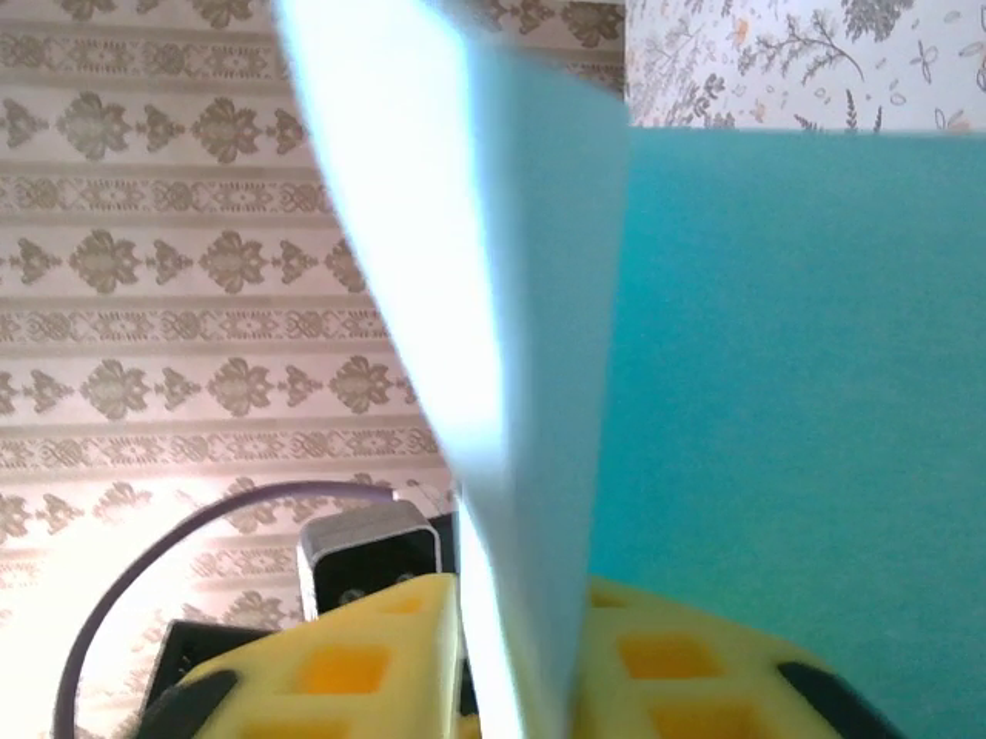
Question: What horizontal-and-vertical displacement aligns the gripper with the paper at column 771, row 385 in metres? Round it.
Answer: 0.06 meters right / 0.01 meters up

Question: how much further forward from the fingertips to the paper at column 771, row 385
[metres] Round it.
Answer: 0.06 meters

